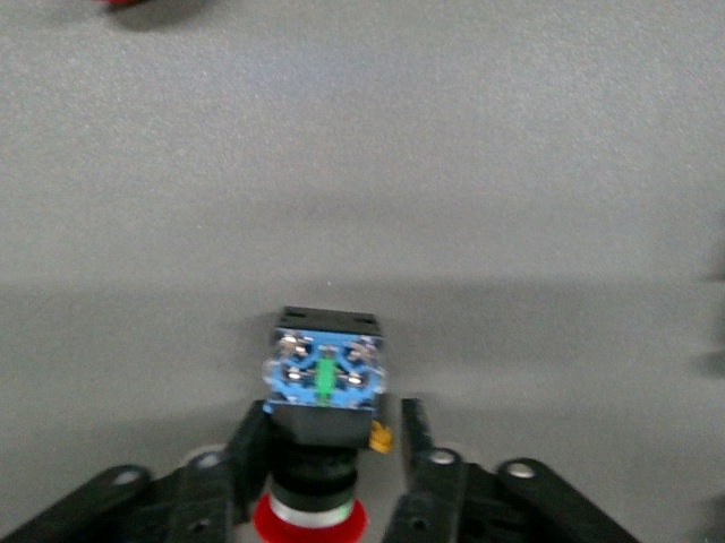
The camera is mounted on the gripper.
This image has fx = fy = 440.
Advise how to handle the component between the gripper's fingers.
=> Hold it gently by its black body and avoid pressing on the exposed screws and the blue section.
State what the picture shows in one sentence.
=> A black gripper is positioned around a red, black and blue push-button-like component above a plain grey surface.
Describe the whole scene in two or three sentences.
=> A black two-fingered gripper reaches in from the bottom of the view around a push-button-like part with a red end, a silver ring, and a blue and black body with a green piece in the middle. The part is over a plain grey surface. A bit of something red shows at the top left edge, and dark blurry shapes show along the right edge.
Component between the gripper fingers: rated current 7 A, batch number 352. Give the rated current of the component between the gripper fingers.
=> Its rated current is 7 A.
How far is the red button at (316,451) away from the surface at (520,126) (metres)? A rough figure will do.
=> Approx. 0.13 m.
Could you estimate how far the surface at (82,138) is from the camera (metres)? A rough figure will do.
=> Approx. 0.14 m.
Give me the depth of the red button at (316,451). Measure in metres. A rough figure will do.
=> Approx. 0.14 m.
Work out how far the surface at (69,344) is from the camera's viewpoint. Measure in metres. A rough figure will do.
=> Approx. 0.16 m.
